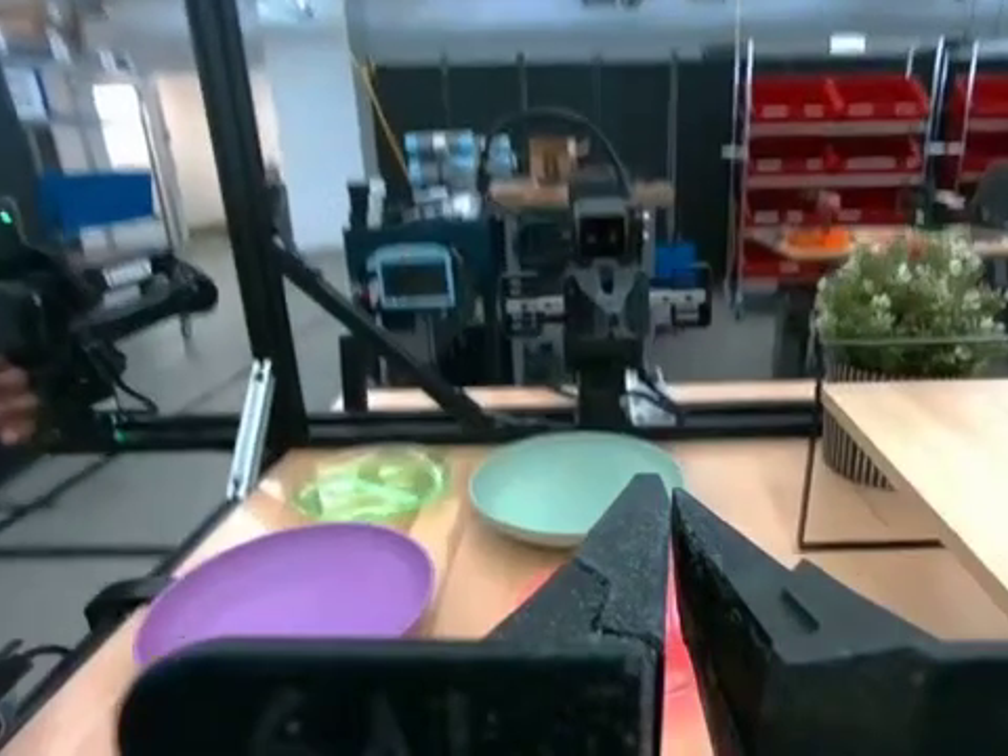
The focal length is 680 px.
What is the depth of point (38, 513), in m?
2.40
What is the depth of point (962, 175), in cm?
431.2
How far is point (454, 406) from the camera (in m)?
0.76
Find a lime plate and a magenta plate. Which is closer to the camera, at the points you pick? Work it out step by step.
Lime plate: pixel (374, 486), depth ≈ 67.0 cm
Magenta plate: pixel (324, 580), depth ≈ 52.1 cm
Compare the depths: 52.1 < 67.0
Answer: magenta plate
